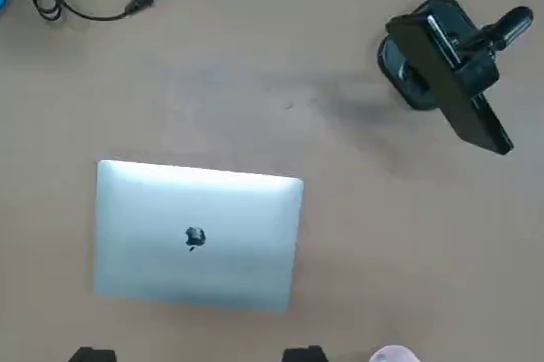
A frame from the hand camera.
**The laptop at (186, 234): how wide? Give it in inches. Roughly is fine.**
Approximately 8 in.

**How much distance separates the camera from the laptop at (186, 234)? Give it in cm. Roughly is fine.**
58 cm from the camera.

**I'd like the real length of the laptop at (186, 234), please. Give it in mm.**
Looks like 303 mm.

